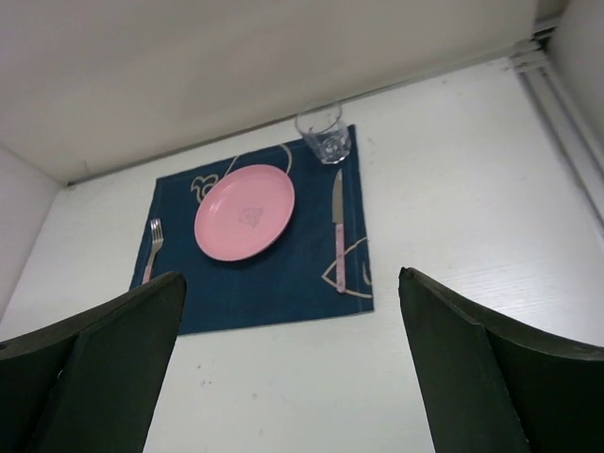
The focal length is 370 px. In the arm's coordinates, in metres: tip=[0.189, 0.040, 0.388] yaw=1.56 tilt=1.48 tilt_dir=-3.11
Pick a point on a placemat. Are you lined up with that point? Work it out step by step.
Placemat: pixel (286, 283)
Spot straight below the gripper: (414, 409)
Offset right in the image ≈ -0.164 m
Offset up in the image ≈ 0.188 m
Image right, in the arm's axes = (cos(yaw), sin(yaw)) = (cos(1.56), sin(1.56)) = (0.011, 1.000)
Image up, in the arm's axes = (-sin(yaw), cos(yaw)) = (-1.000, 0.011)
Move = offset right × image right + offset up × image up = -0.164 × (0.011, 1.000) + 0.188 × (-1.000, 0.011) = (-0.190, -0.162) m
Target = tip + move = (0.189, 0.040) + (-0.190, -0.162) = (-0.001, -0.122) m
Distance to move = √((-0.190)² + (-0.162)²) = 0.250 m
Lined up (within 0.02 m)? 0.250 ≥ 0.02, so no
